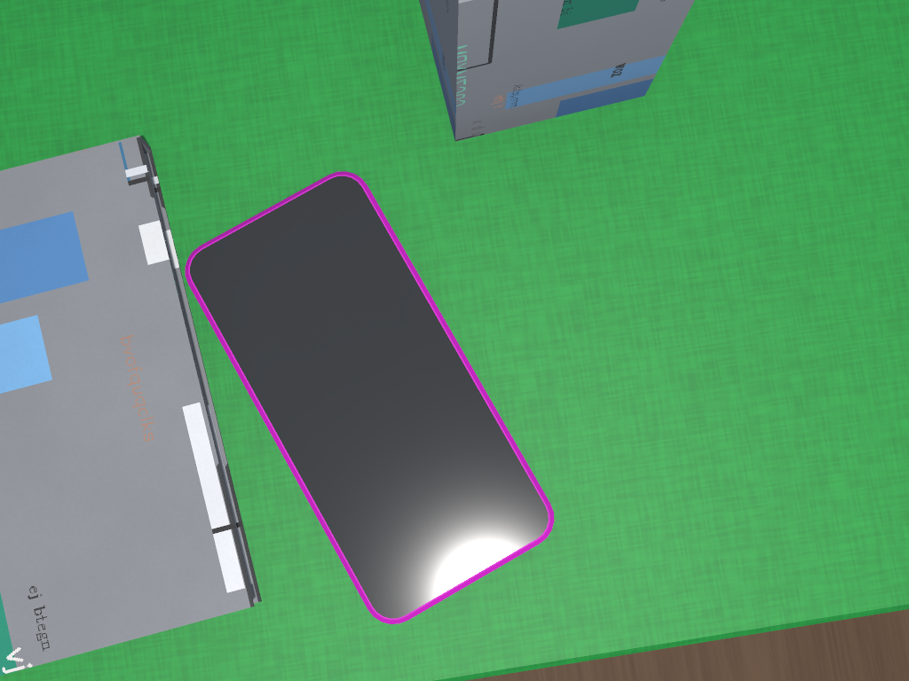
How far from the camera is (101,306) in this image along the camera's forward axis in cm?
37.3

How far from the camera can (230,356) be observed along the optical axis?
379 mm

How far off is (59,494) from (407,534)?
0.112 meters

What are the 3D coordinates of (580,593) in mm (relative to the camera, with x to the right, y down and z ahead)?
(42, 84, 378)

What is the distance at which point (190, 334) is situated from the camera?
386 millimetres

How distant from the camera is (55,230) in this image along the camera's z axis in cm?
37.5

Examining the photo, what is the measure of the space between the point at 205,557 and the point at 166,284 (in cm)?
9.0

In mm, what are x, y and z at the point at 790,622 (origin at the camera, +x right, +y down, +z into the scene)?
(111, 94, 377)

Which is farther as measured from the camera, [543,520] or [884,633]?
[884,633]

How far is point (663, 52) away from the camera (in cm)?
35.6

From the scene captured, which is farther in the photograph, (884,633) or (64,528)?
(884,633)

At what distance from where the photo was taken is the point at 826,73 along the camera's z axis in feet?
1.311

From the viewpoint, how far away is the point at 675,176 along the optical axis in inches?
15.54

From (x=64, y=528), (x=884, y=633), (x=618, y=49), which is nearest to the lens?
(x=618, y=49)

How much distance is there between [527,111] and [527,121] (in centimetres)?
1.1

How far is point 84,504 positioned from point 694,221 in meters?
0.224

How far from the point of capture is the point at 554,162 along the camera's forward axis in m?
0.395
